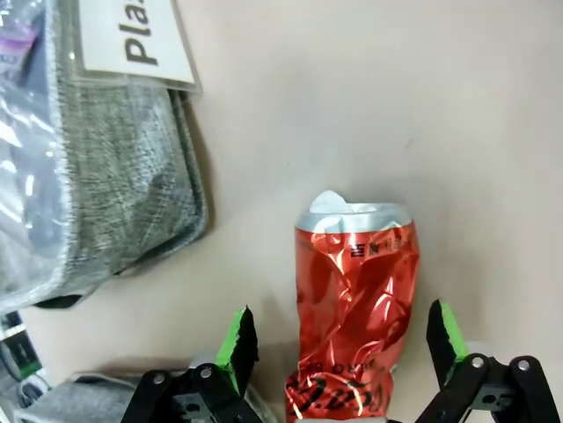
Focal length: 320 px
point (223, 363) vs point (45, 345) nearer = point (223, 363)
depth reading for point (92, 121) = 4.1 in
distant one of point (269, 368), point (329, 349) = point (269, 368)
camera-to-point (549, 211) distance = 5.0 in
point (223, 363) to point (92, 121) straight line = 3.9 in
